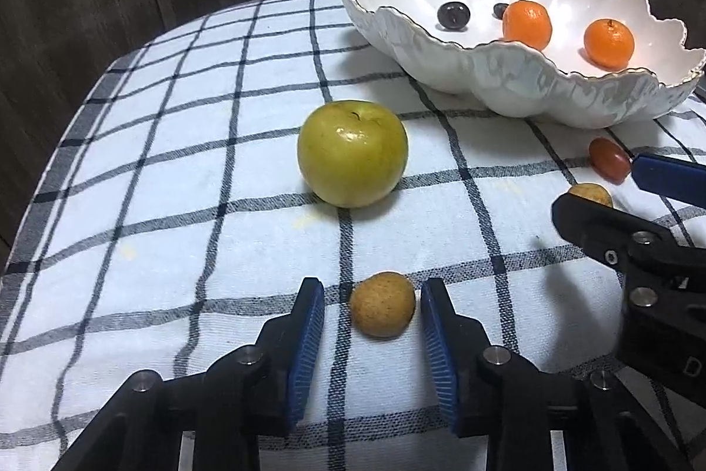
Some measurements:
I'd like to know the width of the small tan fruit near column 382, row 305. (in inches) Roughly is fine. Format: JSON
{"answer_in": 1}
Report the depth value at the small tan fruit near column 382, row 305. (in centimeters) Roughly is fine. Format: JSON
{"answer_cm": 11}
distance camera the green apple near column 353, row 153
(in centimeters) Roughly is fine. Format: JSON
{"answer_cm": 14}
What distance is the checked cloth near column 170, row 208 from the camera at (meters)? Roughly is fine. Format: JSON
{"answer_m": 0.17}
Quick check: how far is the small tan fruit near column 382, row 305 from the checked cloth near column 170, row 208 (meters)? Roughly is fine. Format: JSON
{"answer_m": 0.12}
